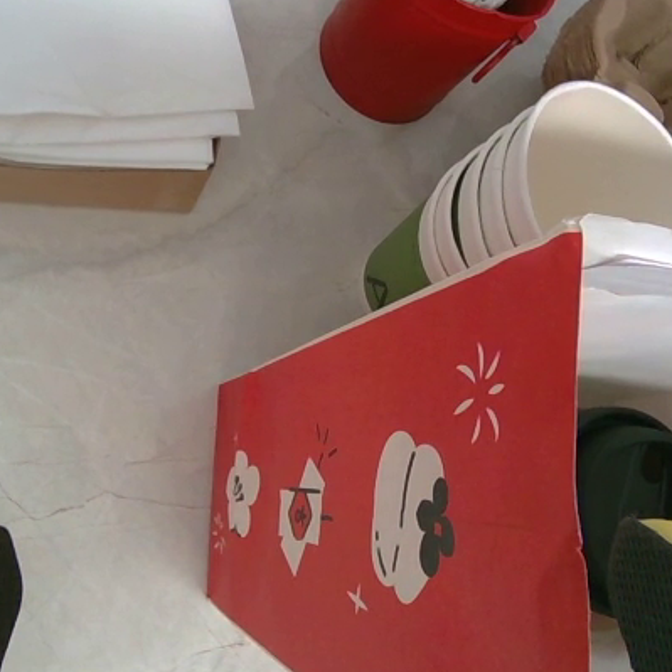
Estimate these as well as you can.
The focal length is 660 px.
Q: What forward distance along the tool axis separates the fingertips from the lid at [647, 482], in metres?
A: 0.150 m
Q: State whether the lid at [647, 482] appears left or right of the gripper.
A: right
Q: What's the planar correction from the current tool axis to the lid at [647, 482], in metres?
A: 0.144 m to the right; 0.117 m down
